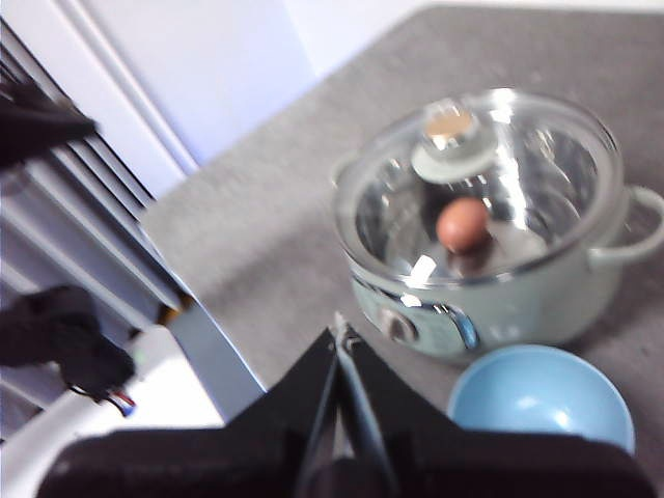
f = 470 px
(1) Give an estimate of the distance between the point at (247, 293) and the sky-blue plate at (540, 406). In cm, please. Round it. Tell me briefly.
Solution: That's roughly 37 centimeters.
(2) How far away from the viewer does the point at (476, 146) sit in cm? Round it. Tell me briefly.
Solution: The camera is 37 centimeters from the point at (476, 146).
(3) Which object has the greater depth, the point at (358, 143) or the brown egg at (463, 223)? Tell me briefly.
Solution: That would be the point at (358, 143).
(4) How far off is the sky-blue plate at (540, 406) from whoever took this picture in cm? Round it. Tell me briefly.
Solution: That's 38 centimeters.
